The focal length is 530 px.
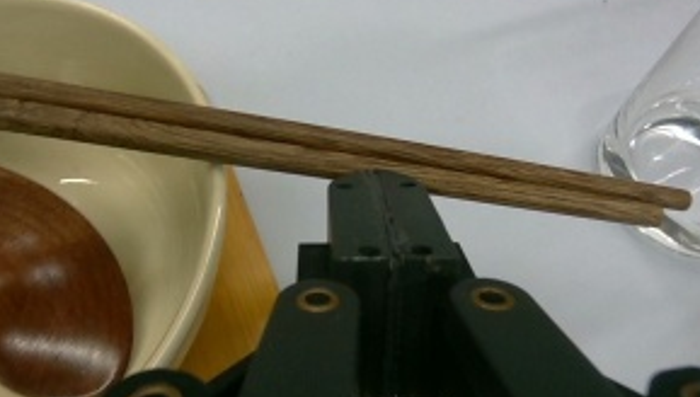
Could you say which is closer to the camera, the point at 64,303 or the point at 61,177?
the point at 64,303

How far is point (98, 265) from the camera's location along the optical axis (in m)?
0.137

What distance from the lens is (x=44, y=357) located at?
0.128m

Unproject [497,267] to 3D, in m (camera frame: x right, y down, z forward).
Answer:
(0.050, 0.023, 0.180)

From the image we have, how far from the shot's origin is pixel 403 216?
0.299ft

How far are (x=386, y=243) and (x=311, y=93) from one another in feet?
0.434

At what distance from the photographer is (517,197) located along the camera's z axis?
0.118m

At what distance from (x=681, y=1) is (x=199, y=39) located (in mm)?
218

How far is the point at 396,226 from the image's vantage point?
88mm

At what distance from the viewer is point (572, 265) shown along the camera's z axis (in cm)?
18.3

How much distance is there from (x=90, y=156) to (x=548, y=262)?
0.504ft

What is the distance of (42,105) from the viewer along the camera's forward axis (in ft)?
0.360

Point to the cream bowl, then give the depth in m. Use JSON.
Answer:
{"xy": [161, 231], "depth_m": 0.156}

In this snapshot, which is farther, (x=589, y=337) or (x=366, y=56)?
(x=366, y=56)

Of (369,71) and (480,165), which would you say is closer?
(480,165)

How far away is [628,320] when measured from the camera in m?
0.176

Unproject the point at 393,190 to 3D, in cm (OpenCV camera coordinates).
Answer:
(0.8, -0.2, 10.2)

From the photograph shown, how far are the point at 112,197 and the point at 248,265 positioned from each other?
0.156 ft
